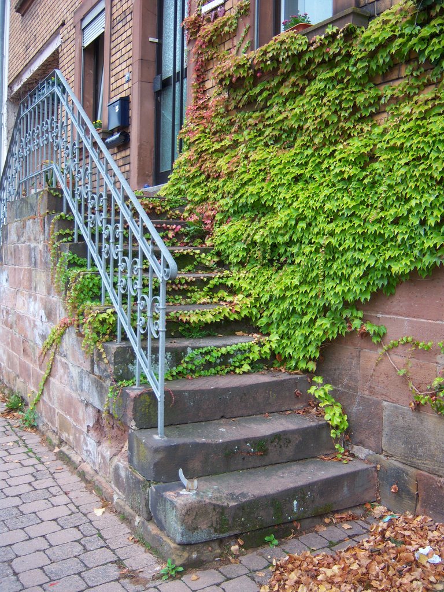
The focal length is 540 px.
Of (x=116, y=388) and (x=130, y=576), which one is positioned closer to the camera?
(x=130, y=576)

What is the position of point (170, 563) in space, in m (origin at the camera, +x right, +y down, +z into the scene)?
(-0.26, 1.35, 2.72)

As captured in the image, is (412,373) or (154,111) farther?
(154,111)

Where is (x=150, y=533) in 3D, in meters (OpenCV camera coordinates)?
(-0.39, 1.29, 2.94)

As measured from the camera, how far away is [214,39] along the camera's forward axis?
18.0 feet

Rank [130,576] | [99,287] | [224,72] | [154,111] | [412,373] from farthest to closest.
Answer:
[154,111] → [224,72] → [99,287] → [412,373] → [130,576]

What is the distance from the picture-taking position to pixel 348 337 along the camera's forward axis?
3699mm

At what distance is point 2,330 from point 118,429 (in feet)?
11.9

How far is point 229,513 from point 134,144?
5464mm

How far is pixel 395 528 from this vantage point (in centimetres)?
307

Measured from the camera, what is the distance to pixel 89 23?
8.67m

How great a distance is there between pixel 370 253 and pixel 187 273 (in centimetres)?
170

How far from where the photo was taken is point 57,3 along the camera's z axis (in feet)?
32.8

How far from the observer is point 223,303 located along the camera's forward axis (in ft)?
14.2

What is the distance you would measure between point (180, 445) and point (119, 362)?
2.32 feet

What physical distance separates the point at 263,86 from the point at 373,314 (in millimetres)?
2233

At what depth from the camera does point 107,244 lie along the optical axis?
385 centimetres

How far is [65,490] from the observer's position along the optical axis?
3.76m

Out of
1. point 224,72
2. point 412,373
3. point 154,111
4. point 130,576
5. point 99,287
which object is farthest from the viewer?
point 154,111

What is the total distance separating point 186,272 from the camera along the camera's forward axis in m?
4.65

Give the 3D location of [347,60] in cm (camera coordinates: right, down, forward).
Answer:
(87, -163, 374)

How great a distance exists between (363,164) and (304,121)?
2.46 ft

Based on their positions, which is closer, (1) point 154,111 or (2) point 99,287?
(2) point 99,287
